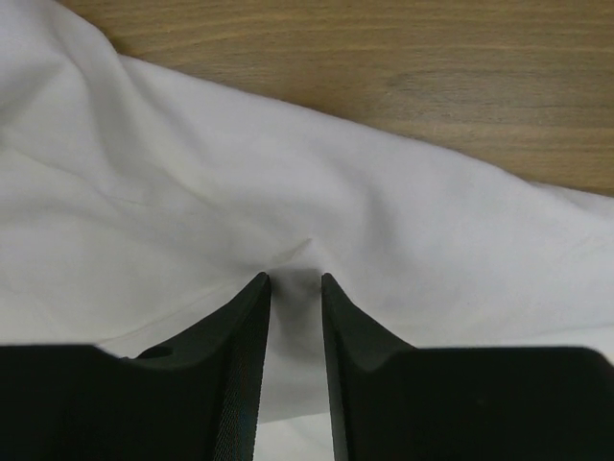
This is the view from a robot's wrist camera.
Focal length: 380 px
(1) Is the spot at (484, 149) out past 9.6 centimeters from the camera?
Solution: Yes.
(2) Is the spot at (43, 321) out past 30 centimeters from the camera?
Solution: No.
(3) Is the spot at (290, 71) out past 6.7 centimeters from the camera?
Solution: Yes.
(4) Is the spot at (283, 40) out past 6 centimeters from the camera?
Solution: Yes.
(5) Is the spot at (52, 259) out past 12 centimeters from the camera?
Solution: Yes.
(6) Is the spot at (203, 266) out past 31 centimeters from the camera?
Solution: No.
